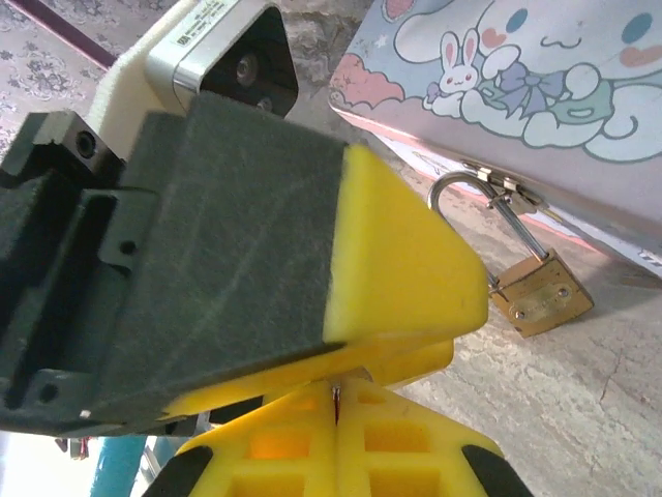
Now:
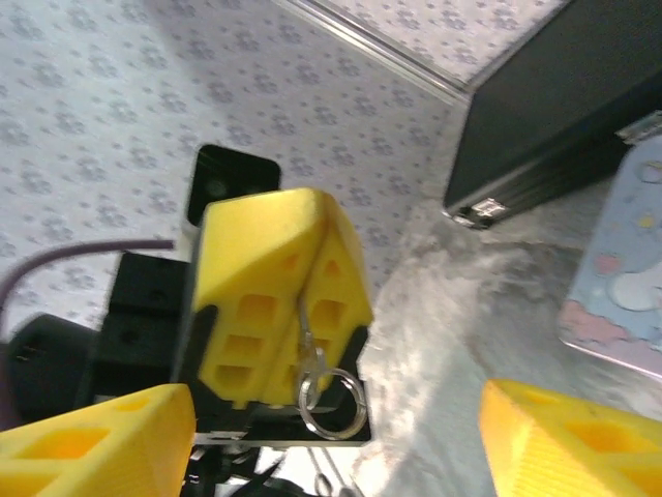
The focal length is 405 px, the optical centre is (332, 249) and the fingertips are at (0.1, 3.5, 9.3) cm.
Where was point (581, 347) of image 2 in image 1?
[348, 111]
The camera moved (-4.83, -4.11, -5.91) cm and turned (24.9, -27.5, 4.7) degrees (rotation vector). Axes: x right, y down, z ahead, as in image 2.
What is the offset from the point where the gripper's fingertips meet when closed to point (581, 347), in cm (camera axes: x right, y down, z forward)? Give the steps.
Match in image 1: (348, 111)
Lens distortion: small
Corrected for the turn = (348, 111) rotated by (-24.9, 27.5, -4.7) degrees = (554, 280)
Shift in y = 280 - 347 = -67 px
Pixels from centre = 280 - 249 = 31 px
Depth = (focal length · move down - pixels from centre · move ahead) / shift = (405 · (-4.11) - 31 · (-5.91)) / (-67) = (-1664.55 - (-183.21)) / (-67) = -1481.34 / (-67) = 22.1 cm
Right of the camera ≈ 13.8 cm
Down from the camera ≈ 5.4 cm
From the fingertips = (right, down, depth) - fingertips = (13.8, 5.4, 22.1) - (0.1, 3.5, 9.3) = (13.7, 1.9, 12.8) cm
Between the fingers? no
